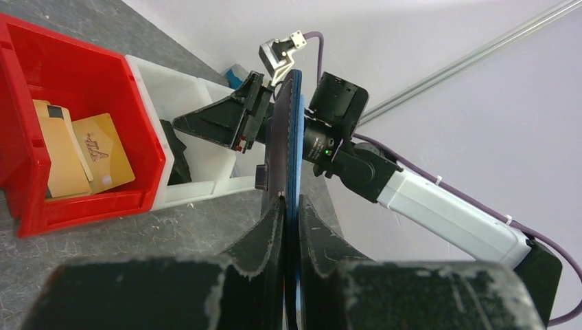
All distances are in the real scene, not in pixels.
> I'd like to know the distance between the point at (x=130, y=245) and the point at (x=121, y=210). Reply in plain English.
It comes to 5.0 centimetres.
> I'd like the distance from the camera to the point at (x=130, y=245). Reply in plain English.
About 32.7 centimetres from the camera.
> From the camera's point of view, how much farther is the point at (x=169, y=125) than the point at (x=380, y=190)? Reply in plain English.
It's 8.6 centimetres farther away.
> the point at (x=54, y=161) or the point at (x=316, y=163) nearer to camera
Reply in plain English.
Looks like the point at (x=54, y=161).
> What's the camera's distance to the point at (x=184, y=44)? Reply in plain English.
About 64.3 centimetres.
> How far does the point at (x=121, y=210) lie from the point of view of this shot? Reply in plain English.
I'd estimate 30.3 centimetres.
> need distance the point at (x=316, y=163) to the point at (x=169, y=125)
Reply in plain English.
Looks like 23.7 centimetres.
